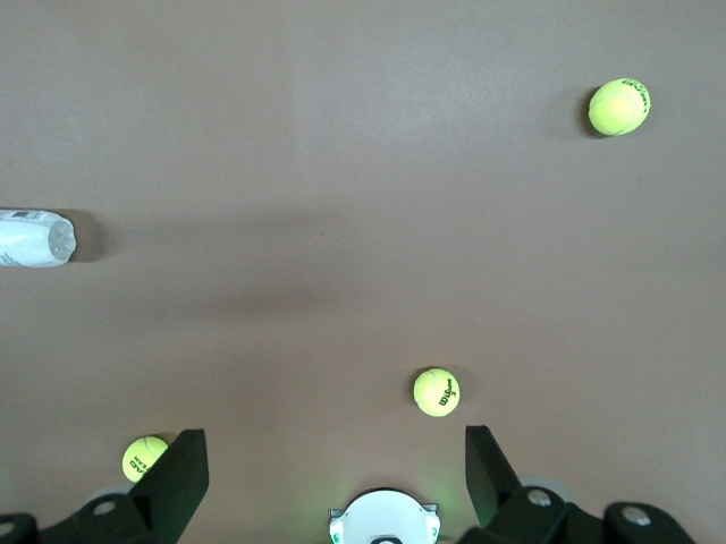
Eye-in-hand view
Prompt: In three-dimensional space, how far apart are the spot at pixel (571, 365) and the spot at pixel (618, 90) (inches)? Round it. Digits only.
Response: 16

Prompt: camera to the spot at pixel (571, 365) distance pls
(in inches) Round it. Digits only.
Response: 27

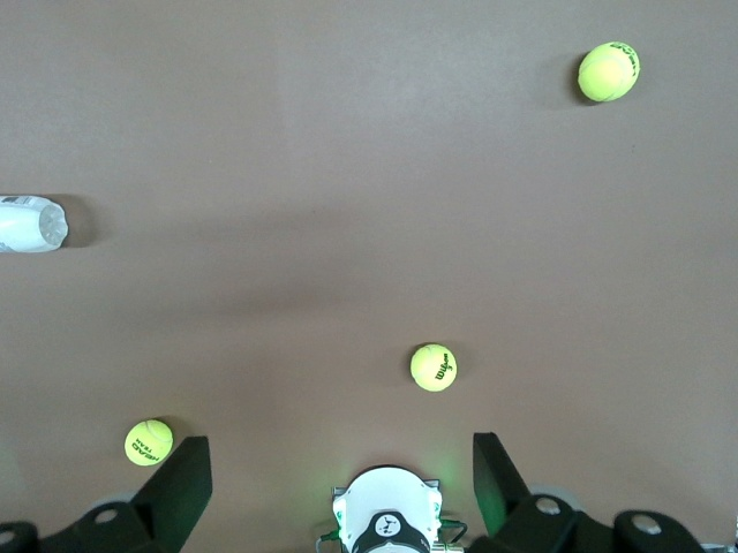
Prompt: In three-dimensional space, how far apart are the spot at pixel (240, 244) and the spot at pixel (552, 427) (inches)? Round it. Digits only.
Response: 23

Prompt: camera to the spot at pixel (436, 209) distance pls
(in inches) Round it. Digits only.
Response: 25

